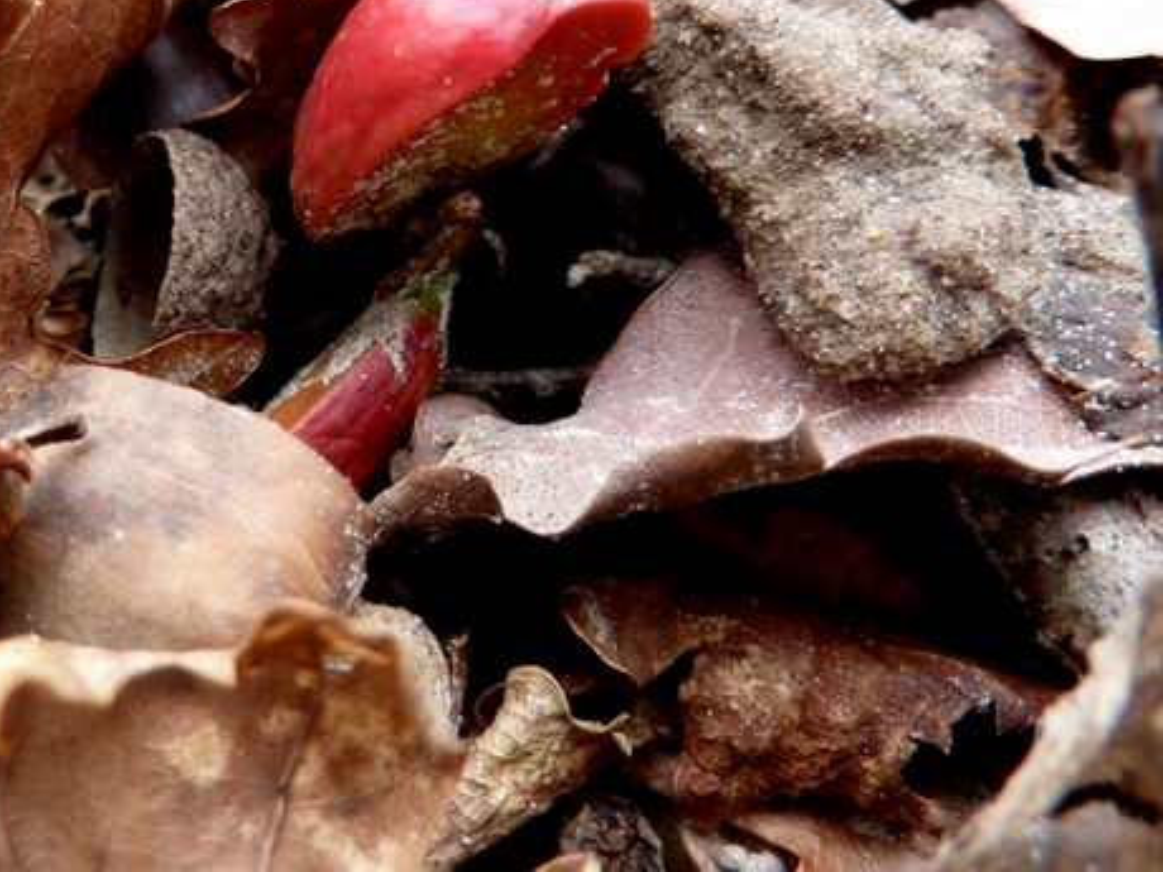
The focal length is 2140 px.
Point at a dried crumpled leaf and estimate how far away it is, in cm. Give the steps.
Location: (739, 420)
Edges: (375, 504), (1156, 451)
Size in the image = sqrt((1156 - 375)^2 + (504 - 451)^2) = 783 px
Physical size: about 4.8 cm
Distance = focal length * physical size / size in the image = 2140 * 4.8 / 783 = 13.1 cm
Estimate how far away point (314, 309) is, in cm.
15.5
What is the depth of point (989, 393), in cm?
13.1
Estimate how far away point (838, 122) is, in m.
0.136
